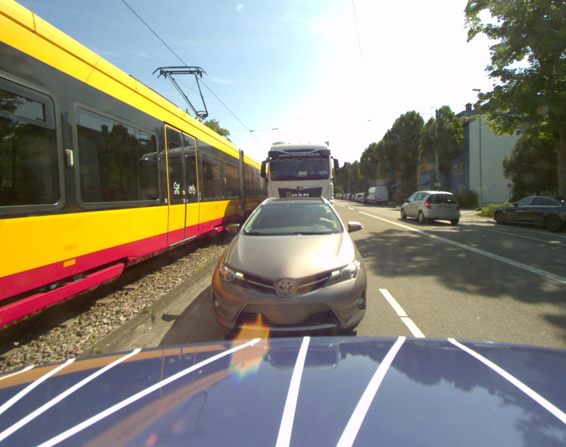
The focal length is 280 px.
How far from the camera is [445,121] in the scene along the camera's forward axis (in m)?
28.0

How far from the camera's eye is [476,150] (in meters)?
28.4

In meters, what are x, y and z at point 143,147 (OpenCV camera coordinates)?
(-2.38, -1.33, 5.00)

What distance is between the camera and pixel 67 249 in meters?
3.46

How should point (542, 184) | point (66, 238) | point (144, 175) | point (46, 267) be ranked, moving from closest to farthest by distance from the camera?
point (46, 267), point (66, 238), point (144, 175), point (542, 184)

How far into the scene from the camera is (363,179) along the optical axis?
6882 centimetres

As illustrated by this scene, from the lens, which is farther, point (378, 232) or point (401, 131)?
point (401, 131)

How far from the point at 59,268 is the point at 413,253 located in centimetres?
708

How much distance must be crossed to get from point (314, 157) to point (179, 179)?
208 inches

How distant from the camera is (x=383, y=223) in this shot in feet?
46.5

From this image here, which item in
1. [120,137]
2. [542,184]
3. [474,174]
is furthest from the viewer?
[474,174]

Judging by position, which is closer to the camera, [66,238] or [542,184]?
[66,238]

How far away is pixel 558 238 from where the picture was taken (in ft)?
31.7

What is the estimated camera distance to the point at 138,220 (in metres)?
4.70

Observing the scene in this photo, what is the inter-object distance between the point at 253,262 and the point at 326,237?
6.26 feet

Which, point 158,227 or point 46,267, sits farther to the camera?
point 158,227

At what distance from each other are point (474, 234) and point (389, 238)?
12.9ft

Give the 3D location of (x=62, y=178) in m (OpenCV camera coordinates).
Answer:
(-4.58, -0.99, 6.30)

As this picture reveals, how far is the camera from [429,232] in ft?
35.1

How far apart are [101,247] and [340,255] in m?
3.13

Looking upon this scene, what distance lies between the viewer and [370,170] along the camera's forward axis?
60.6m

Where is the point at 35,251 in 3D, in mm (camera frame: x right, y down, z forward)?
(-2443, 259, 3087)

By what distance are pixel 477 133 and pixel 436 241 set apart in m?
27.5
